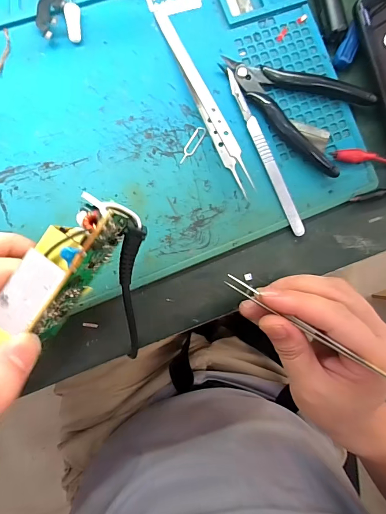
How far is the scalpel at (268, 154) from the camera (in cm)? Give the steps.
Edges: (226, 67), (301, 236)
Physical span ~ 14.2 cm
Apparent span = sqrt((301 - 226)**2 + (236 - 67)**2) = 185 px
Focal length ~ 340 px
Distance = focal length * physical span / apparent span = 340 * 14.2 / 185 = 26.1 cm
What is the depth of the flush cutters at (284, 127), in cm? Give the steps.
Edges: (225, 57), (337, 177)
Physical span ~ 12.5 cm
Apparent span = sqrt((337 - 225)**2 + (177 - 57)**2) = 164 px
Distance = focal length * physical span / apparent span = 340 * 12.5 / 164 = 25.9 cm
